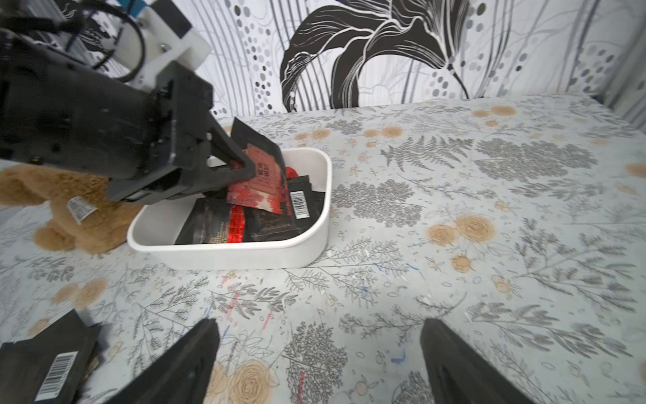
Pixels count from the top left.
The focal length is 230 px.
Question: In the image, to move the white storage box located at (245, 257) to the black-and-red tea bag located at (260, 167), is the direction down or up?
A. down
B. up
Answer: B

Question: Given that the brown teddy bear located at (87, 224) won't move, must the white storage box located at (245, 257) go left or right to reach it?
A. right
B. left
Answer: B

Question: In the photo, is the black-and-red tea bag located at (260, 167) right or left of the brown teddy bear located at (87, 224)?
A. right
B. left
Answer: A

